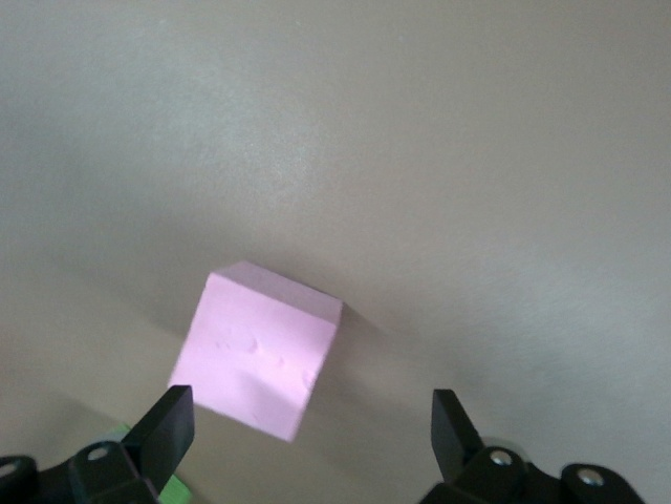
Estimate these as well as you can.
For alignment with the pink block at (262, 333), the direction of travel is left.
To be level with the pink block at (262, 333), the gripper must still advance 2.3 cm.
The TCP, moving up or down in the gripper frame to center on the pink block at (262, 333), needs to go 2.6 cm up.
